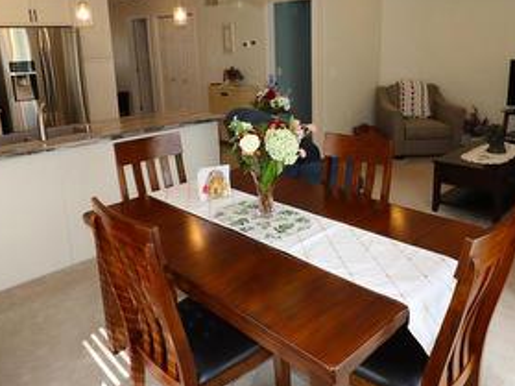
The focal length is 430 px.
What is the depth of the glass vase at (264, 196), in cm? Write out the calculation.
Endpoints: (255, 172), (263, 215)
Real size ≈ 19.9 cm
Apparent size = √((263 - 255)² + (215 - 172)²) = 44 px
Depth = focal length × real size / apparent size = 430 × 19.9 / 44 = 194.5 cm
